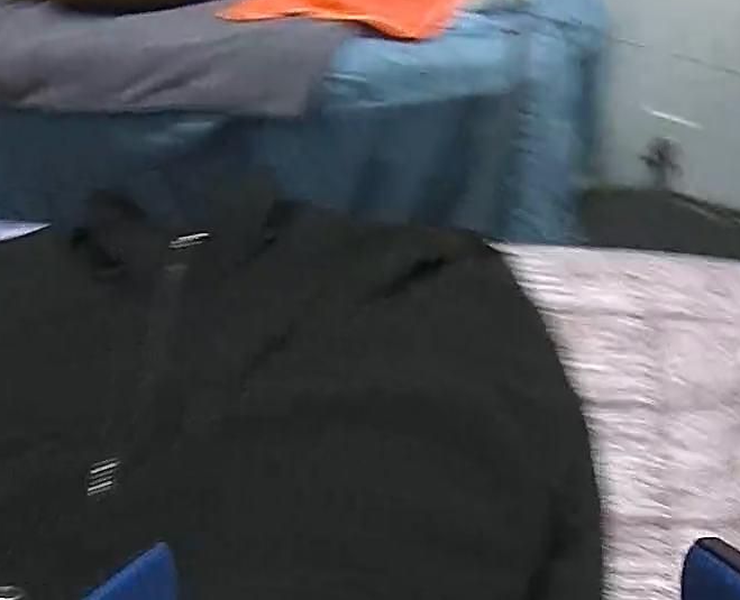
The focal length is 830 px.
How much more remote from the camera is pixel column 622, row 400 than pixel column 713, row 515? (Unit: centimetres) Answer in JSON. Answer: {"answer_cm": 8.2}
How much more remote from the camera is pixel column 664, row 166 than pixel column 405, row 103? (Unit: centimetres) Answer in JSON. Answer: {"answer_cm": 57.2}
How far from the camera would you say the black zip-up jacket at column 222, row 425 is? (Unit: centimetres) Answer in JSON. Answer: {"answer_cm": 43.6}
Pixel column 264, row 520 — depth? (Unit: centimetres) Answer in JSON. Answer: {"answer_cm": 36.6}
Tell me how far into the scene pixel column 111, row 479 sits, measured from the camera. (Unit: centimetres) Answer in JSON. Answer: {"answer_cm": 40.2}
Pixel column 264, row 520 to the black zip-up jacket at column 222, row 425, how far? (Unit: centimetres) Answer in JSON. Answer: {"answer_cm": 8.3}
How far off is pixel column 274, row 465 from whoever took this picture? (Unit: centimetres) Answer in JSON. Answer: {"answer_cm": 40.1}
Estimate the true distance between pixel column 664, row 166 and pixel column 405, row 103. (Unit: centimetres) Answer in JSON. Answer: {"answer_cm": 74.8}
